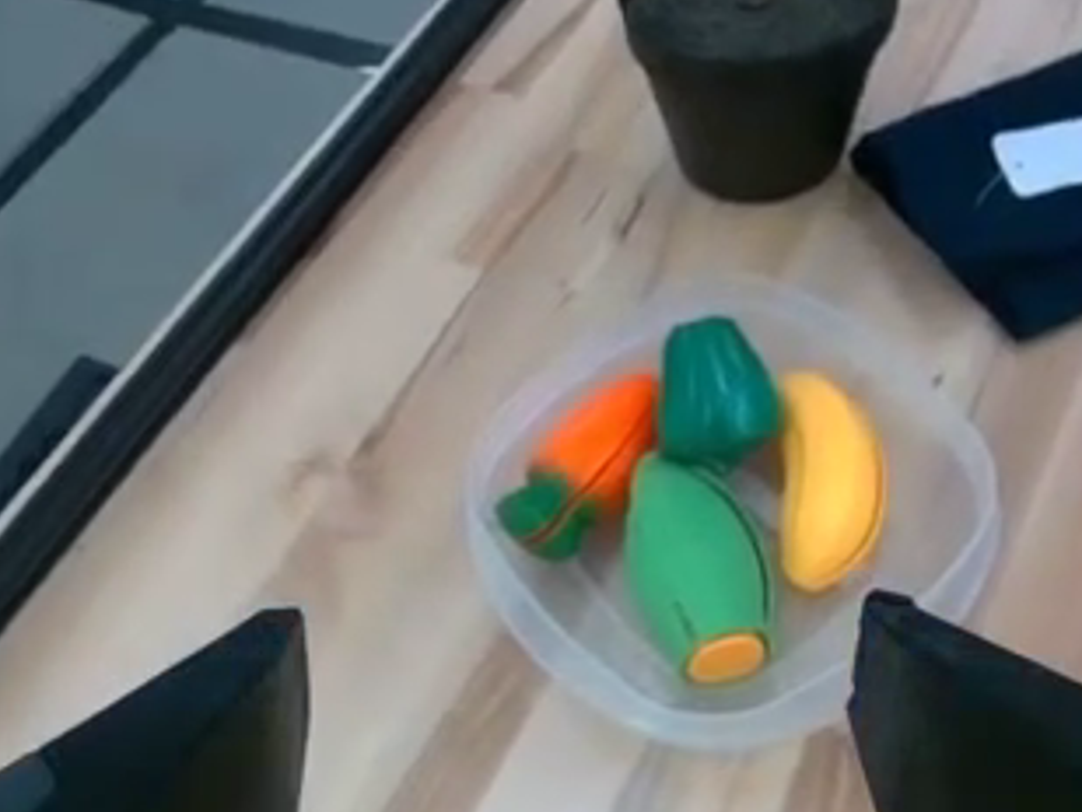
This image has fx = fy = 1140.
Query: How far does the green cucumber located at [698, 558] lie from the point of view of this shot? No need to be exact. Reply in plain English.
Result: The picture puts the green cucumber located at [698, 558] at a depth of 397 mm.
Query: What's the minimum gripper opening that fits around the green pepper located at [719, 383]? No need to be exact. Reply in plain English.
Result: To fit around the green pepper located at [719, 383], the fingers should spread 43 mm.
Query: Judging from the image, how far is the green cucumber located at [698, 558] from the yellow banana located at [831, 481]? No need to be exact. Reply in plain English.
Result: As the crow flies, the green cucumber located at [698, 558] to the yellow banana located at [831, 481] is 62 mm.
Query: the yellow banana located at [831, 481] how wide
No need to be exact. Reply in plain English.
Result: The yellow banana located at [831, 481] is roughly 37 mm across.
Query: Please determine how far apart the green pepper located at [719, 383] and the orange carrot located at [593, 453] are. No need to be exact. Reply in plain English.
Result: The segment joining the green pepper located at [719, 383] and the orange carrot located at [593, 453] has a length of 54 mm.
